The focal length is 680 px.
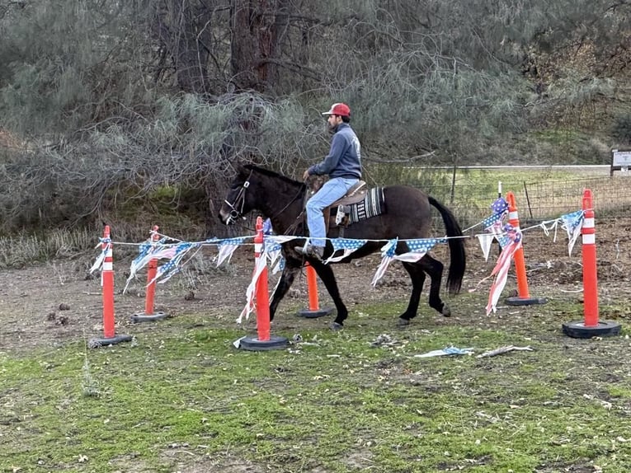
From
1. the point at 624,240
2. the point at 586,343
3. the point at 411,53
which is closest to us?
the point at 586,343

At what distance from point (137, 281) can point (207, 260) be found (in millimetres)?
1359

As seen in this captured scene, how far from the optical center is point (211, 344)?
7.18 meters

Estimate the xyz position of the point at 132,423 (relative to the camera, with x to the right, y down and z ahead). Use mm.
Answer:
(-1284, 1309, 4788)

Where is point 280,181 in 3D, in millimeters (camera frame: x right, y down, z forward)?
(-410, -649, 8078)

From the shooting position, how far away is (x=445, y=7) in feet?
36.1

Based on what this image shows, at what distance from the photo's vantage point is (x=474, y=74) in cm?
1031

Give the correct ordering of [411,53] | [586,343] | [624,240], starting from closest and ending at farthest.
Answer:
[586,343] < [411,53] < [624,240]

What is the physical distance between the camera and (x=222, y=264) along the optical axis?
1237 centimetres

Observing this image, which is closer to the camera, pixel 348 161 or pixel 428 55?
pixel 348 161

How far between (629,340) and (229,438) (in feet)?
12.5

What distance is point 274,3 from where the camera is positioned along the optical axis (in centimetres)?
1182

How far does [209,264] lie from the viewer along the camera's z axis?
40.4 feet

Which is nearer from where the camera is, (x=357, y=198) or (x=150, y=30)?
(x=357, y=198)

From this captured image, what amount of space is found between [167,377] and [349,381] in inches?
63.6

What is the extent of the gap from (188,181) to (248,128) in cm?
205

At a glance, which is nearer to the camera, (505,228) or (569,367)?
(569,367)

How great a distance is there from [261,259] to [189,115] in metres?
4.42

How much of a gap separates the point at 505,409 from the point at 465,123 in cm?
651

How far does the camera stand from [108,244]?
7.39 metres

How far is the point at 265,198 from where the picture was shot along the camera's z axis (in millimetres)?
8054

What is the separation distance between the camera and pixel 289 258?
784cm

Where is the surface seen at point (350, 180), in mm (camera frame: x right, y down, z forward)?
(392, -625, 7563)
